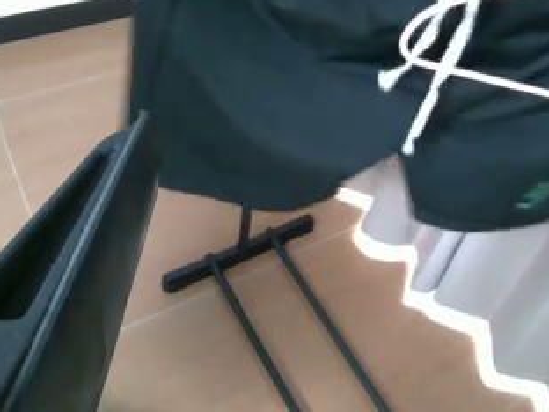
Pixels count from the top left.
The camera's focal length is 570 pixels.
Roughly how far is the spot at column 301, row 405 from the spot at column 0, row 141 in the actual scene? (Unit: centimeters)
About 104.0 centimeters apart.
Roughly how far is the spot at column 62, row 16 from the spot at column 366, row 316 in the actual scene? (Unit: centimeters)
About 137.1 centimeters apart.
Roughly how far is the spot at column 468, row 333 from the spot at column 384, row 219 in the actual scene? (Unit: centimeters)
About 34.0 centimeters apart.
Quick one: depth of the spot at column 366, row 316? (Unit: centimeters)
About 136.7 centimeters from the camera.
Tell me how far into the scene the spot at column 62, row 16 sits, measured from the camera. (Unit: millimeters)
1890 millimeters, roughly.
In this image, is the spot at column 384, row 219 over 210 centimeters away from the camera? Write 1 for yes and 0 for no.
0
